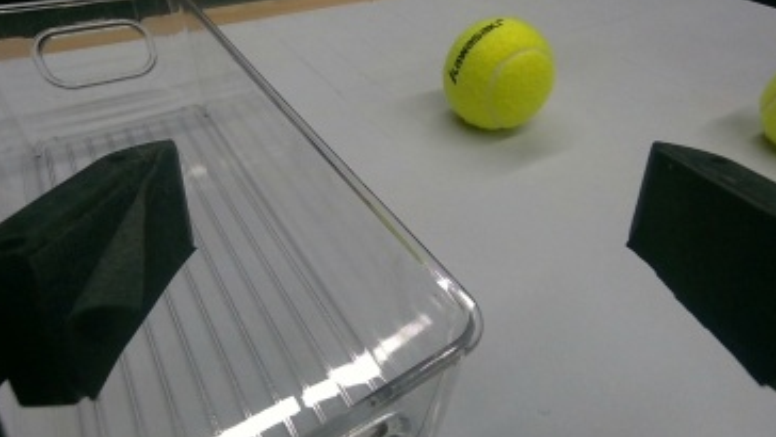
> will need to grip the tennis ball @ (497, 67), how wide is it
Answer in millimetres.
63 millimetres
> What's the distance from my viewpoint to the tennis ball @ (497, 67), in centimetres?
25.7 centimetres
